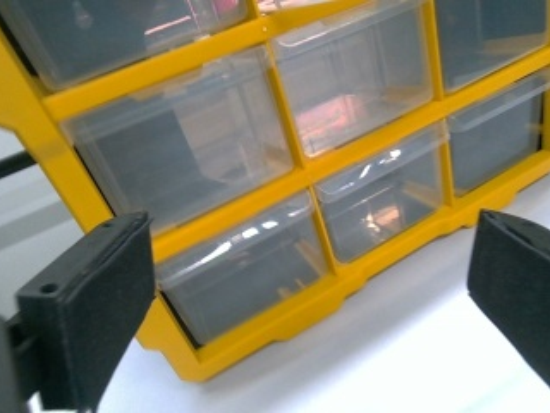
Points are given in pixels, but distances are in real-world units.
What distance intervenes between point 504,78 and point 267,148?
0.20 meters

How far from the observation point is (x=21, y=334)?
0.06 m

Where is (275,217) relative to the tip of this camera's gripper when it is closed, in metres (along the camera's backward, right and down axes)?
(-0.134, -0.008, 0.001)

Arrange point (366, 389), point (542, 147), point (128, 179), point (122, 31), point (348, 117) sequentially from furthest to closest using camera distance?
point (542, 147) → point (348, 117) → point (366, 389) → point (128, 179) → point (122, 31)

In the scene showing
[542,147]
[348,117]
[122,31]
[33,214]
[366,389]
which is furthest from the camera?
[33,214]

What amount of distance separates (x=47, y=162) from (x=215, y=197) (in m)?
0.09

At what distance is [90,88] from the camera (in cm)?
18.1

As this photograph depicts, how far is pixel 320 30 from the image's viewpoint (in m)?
0.22

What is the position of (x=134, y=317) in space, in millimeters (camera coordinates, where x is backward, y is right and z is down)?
(-85, -32, 26)

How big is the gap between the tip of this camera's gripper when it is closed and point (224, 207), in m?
0.13

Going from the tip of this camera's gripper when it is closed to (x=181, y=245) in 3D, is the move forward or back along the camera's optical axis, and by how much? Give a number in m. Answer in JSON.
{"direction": "forward", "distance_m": 0.113}

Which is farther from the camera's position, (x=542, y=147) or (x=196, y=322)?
(x=542, y=147)

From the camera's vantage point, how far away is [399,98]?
0.27 m

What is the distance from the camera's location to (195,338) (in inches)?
10.52

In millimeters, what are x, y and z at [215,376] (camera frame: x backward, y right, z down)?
(-274, -44, 125)

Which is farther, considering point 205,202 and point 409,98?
point 409,98

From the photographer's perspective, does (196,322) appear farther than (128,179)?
Yes

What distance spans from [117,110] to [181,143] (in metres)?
0.04

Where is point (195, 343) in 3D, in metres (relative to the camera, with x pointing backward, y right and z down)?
(-0.269, -0.058, 0.099)

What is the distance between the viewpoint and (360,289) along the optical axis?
0.31 m

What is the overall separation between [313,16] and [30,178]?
121.8cm

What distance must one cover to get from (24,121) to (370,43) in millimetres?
205

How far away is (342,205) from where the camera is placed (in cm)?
28.1

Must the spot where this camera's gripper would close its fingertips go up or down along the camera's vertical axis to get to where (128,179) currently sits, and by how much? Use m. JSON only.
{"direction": "up", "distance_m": 0.022}

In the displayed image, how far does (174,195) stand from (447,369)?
19.6 cm

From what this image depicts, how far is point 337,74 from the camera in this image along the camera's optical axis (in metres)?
0.24

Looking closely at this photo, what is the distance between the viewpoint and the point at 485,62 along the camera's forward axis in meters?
0.29
